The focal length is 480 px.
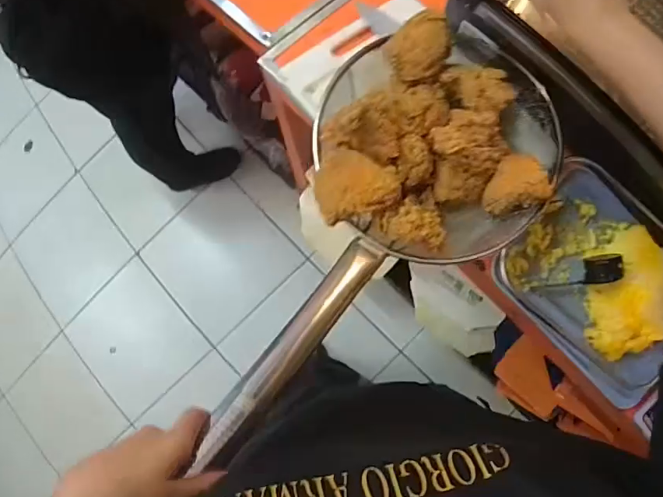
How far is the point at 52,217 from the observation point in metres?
1.520

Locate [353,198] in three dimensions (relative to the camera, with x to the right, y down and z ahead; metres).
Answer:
(0.023, -0.053, 0.495)

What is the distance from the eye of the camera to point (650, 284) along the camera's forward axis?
1.729ft

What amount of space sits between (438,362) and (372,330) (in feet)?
0.722

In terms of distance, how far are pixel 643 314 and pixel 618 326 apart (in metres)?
0.040

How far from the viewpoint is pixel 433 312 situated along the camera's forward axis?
114.1 centimetres

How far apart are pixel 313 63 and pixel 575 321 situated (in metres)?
0.502

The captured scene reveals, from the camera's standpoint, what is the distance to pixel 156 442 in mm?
289

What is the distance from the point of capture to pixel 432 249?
0.509 m

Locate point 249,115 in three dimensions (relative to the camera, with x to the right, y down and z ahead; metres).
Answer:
(-0.252, -0.403, 1.404)

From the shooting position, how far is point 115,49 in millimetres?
795

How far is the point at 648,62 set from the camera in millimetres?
269

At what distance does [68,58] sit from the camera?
761mm

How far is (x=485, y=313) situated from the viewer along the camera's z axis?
103.2 centimetres

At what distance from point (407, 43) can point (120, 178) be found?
128.8 cm

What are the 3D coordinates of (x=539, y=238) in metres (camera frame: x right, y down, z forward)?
(0.274, -0.009, 0.588)

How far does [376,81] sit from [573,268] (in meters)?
0.370

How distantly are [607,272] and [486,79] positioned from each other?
11.45 inches
